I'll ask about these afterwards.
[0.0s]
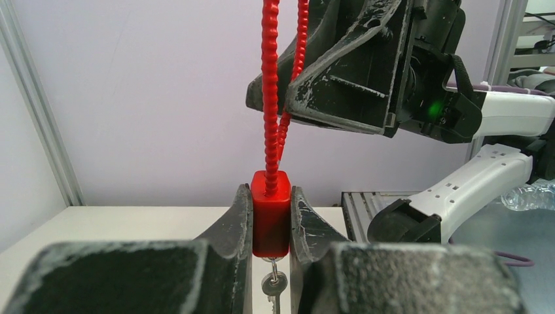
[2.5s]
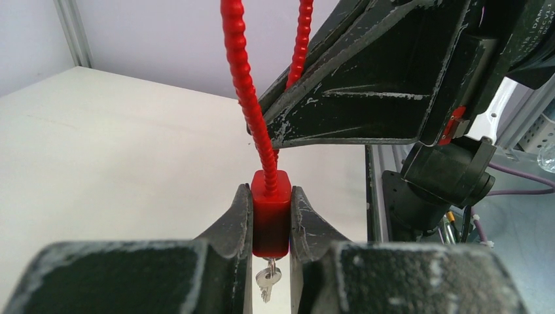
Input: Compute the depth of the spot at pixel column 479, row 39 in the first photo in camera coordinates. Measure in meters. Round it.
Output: 0.57
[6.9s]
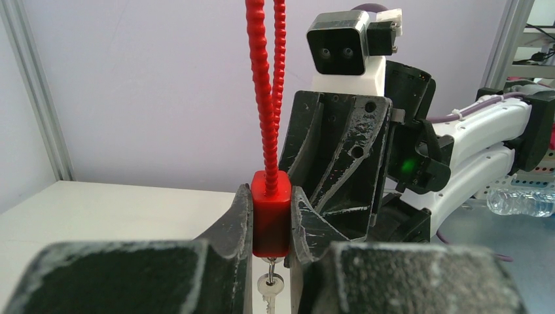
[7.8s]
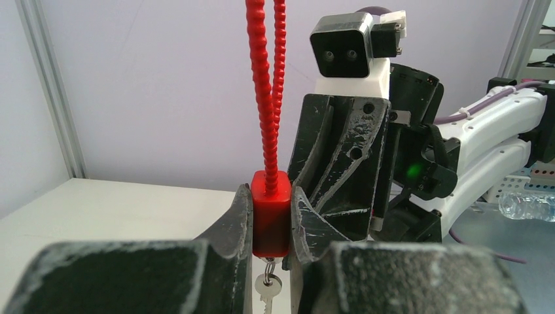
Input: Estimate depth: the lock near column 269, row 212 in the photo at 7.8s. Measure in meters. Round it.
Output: 0.12
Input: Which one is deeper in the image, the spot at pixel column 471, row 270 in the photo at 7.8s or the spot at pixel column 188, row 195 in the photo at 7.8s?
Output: spot at pixel column 188, row 195 in the photo at 7.8s
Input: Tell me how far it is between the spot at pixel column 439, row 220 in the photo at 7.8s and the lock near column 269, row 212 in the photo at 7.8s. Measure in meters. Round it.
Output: 0.32
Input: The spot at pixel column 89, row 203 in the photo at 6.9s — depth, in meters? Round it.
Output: 0.64
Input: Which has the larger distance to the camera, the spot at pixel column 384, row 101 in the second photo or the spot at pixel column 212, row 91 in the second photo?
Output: spot at pixel column 212, row 91 in the second photo
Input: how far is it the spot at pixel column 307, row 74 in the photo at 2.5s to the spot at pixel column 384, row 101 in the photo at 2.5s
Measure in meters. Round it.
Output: 0.04
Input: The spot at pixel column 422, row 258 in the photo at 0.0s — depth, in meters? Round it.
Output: 0.03
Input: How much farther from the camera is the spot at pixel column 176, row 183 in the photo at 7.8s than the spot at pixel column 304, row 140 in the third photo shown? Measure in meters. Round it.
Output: 0.57
